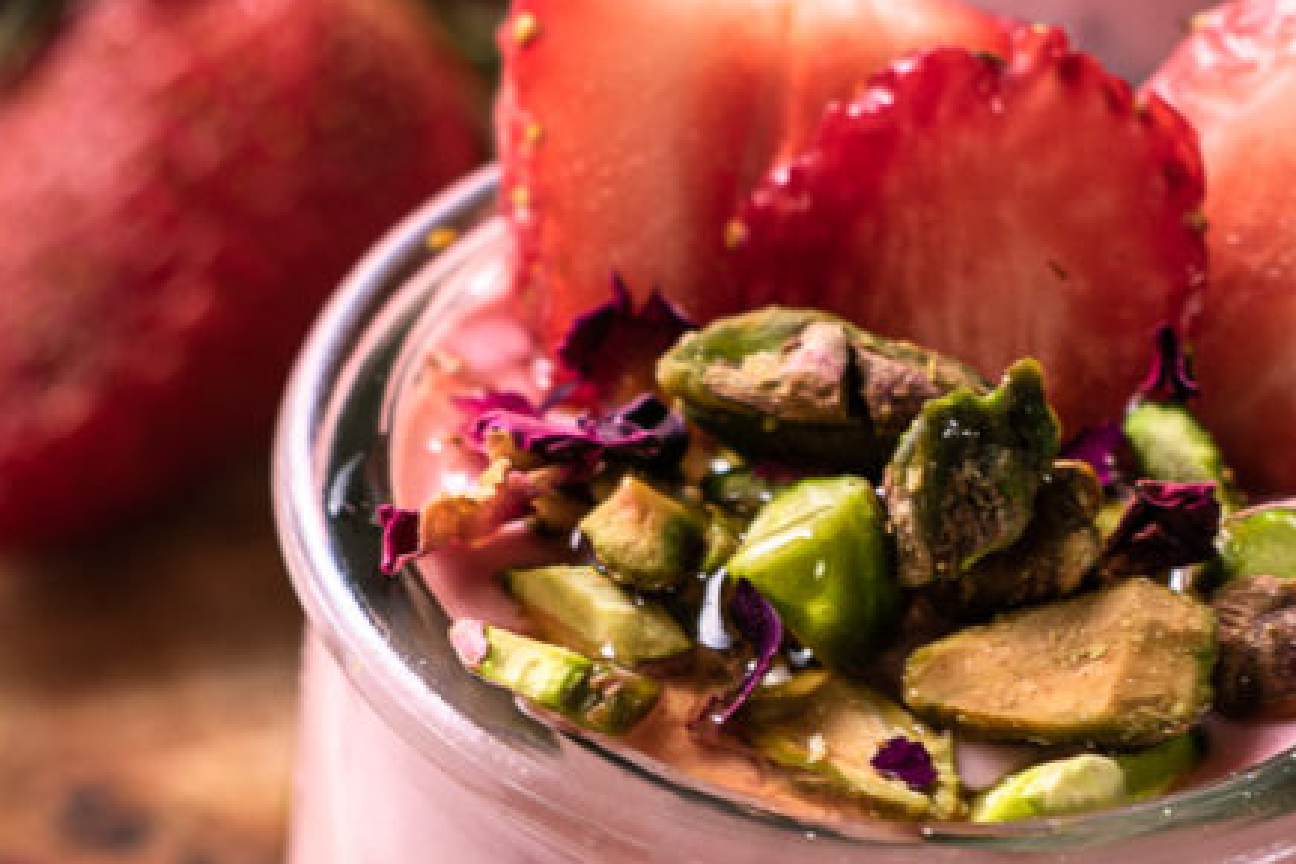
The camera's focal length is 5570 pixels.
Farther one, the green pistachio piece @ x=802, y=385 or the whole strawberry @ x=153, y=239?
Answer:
the whole strawberry
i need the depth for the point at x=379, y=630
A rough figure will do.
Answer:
30 centimeters
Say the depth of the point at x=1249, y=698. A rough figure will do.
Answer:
30 centimeters
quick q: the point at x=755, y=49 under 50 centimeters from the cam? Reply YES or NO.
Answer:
YES
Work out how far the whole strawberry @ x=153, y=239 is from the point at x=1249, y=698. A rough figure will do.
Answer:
14 centimeters
